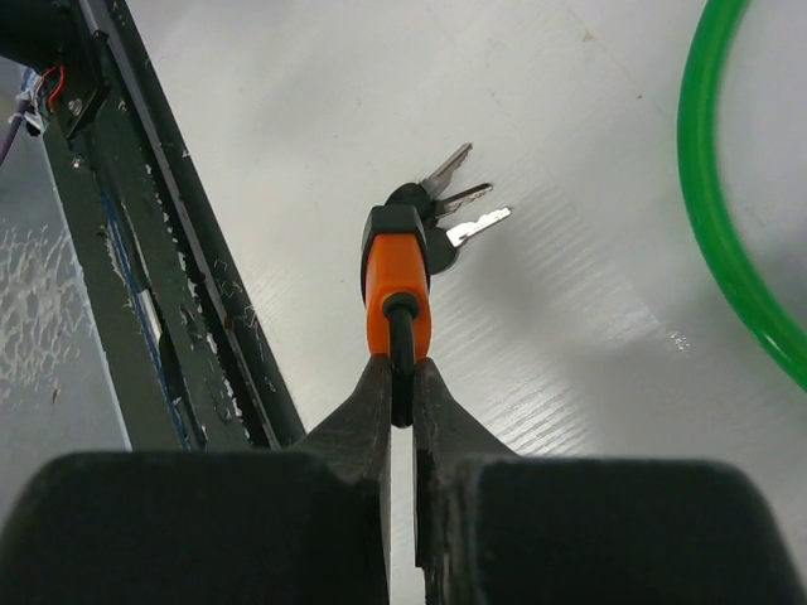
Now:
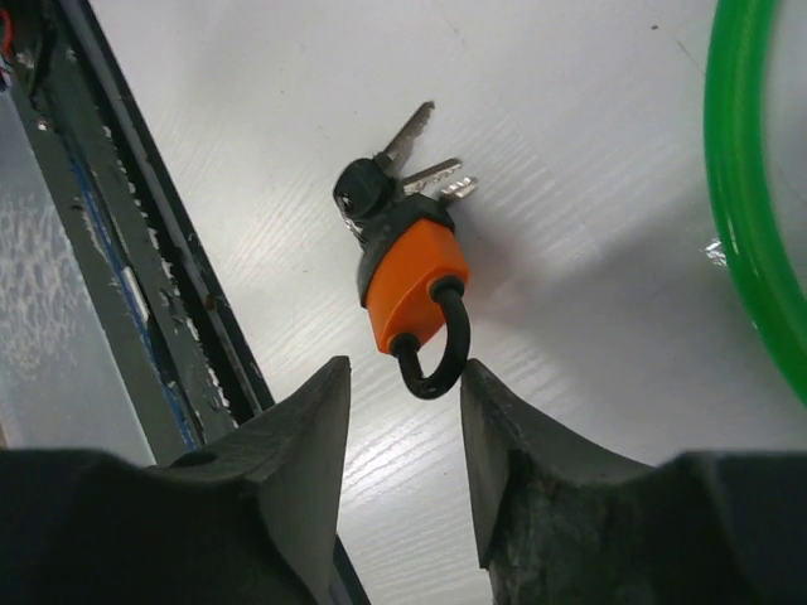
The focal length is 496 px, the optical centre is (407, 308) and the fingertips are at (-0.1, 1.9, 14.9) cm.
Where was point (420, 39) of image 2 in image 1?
[463, 100]
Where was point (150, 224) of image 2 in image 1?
[180, 249]
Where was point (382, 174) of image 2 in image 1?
[427, 195]
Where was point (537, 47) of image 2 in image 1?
[557, 109]
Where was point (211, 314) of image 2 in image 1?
[228, 333]
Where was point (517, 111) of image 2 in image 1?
[541, 153]
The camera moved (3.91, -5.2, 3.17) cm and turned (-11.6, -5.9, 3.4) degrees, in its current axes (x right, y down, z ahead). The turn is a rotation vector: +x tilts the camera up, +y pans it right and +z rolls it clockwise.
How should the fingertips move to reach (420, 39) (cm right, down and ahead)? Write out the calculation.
In image 1: (463, 100)
Lens distortion: small
Corrected for the turn = (463, 100) rotated by (11.6, 5.9, -3.4) degrees = (508, -41)
Disparity in x = 508 − 420 = 88 px
Pixels from centre = 508 − 407 = 101 px
Depth = (focal length × move right − pixels from centre × move ahead) ÷ disparity = (496 × 3.91 − 101 × 3.17) ÷ 88 = (1939.36 − 320.17) ÷ 88 = 1619.19 ÷ 88 = 18.4 cm
Right of the camera = (x − centre x) × depth ÷ focal length = (420 − 407) × 18.4 ÷ 496 = 0.5 cm
Down from the camera = (y − centre y) × depth ÷ focal length = (39 − 308) × 18.4 ÷ 496 = -10.0 cm
From the fingertips = (right, down, depth) − fingertips = (0.5, -10.0, 18.4) − (-0.1, 1.9, 14.9) = (0.6, -11.9, 3.5) cm
Between the fingers? no
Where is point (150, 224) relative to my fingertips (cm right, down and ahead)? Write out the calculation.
In image 1: (180, 249)
Lens distortion: small
Corrected for the turn = (180, 249) rotated by (11.6, 5.9, -3.4) degrees = (225, 160)
Disparity in x = 225 − 150 = 75 px
Pixels from centre = 225 − 407 = -182 px
Depth = (focal length × move right − pixels from centre × move ahead) ÷ disparity = (496 × 3.91 − (-182) × 3.17) ÷ 75 = (1939.36 − (-576.94)) ÷ 75 = 2516.3 ÷ 75 = 33.6 cm
Right of the camera ≈ -17.6 cm
Down from the camera ≈ -5.7 cm
From the fingertips = (right, down, depth) − fingertips = (-17.6, -5.7, 33.6) − (-0.1, 1.9, 14.9) = (-17.5, -7.6, 18.7) cm
Between the fingers? no
